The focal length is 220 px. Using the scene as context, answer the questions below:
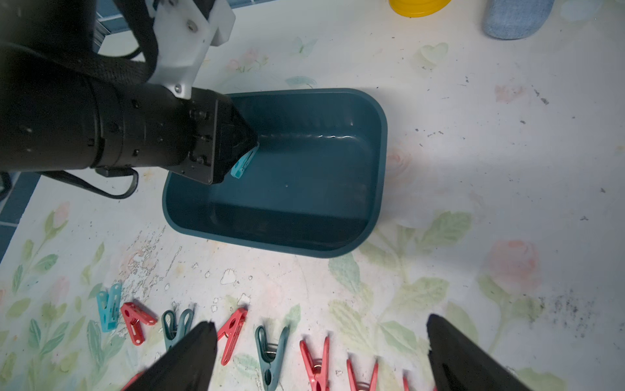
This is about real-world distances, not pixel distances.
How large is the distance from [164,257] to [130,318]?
7.8 cm

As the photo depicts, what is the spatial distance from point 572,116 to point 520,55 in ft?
0.296

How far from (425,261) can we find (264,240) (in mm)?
186

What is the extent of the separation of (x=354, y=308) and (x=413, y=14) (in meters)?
0.382

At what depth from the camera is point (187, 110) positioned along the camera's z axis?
172mm

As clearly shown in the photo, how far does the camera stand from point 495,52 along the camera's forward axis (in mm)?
275

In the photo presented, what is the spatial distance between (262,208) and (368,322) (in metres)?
0.177

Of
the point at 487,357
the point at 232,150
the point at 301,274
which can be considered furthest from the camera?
the point at 301,274

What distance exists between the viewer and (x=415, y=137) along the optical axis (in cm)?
27.0

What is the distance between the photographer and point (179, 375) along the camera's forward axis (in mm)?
75

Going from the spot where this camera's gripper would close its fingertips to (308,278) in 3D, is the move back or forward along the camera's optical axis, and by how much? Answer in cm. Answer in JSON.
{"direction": "forward", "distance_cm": 15.9}

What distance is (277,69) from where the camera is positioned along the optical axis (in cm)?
36.3

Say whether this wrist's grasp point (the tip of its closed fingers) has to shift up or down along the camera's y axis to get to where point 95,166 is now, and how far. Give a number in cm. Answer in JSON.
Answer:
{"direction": "up", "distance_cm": 7.2}

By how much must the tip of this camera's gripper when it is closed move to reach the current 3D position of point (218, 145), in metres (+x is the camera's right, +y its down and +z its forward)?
(-0.083, -0.096, 0.091)

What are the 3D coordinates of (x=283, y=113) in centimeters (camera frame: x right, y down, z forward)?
(-4.0, -10.6, 28.2)

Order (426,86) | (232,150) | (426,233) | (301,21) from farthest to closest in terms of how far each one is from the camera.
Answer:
(301,21) → (426,86) → (426,233) → (232,150)

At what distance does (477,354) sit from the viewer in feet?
0.219

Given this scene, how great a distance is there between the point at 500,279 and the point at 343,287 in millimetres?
151

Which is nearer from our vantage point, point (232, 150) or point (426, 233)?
point (232, 150)

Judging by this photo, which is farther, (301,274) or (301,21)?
(301,21)

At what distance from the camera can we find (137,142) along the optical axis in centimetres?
14.9

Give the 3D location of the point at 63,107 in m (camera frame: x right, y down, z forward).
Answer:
(-0.130, -0.046, 0.113)

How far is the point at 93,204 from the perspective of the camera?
0.384 m

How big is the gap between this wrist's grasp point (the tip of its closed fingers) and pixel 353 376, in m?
0.165

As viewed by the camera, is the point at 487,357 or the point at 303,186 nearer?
the point at 487,357

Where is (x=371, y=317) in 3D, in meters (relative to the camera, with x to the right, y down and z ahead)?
(0.058, 0.111, 0.227)

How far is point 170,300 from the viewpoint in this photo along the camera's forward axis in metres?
0.292
